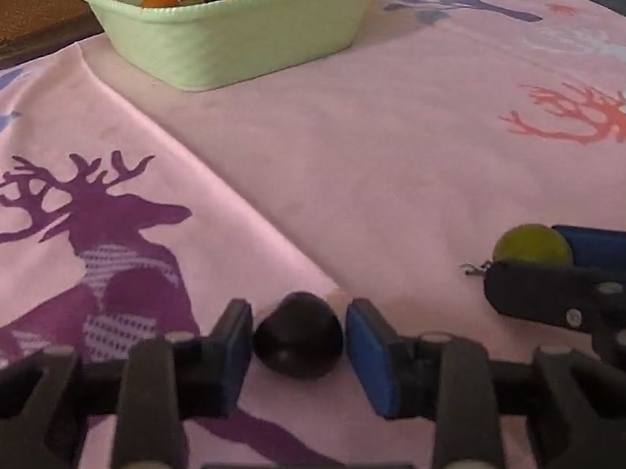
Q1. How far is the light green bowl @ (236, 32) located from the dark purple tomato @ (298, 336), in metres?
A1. 0.193 metres.

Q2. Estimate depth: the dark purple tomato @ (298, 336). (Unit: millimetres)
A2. 142 millimetres.

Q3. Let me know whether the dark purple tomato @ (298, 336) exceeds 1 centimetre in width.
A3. Yes.

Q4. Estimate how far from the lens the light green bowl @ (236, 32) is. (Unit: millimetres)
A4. 287 millimetres.

